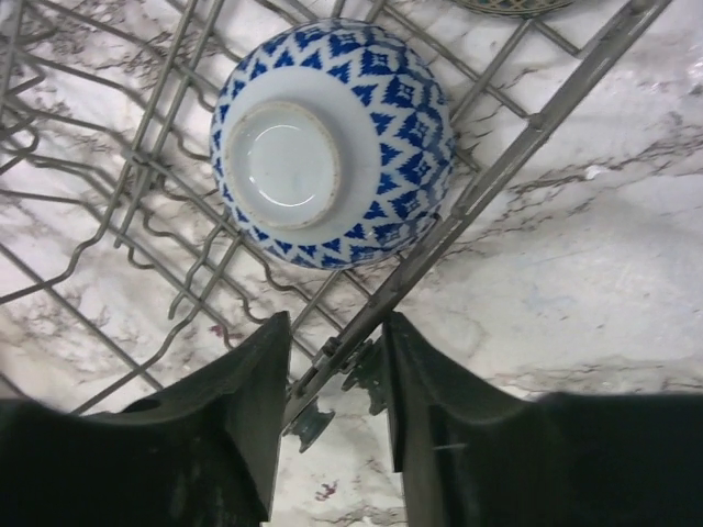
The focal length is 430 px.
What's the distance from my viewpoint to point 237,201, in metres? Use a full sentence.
Point 237,201 lies at roughly 0.176 m from the camera.
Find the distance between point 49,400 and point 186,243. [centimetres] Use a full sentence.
The estimated distance from point 186,243 to point 49,400 is 23.8 cm.
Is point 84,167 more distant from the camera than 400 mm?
nope
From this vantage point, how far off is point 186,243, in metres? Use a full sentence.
The estimated depth of point 186,243 from the camera is 0.272 m.
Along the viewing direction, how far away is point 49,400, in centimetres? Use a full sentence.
Point 49,400 has a depth from the camera of 37.9 cm.
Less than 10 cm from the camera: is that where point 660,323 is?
nope
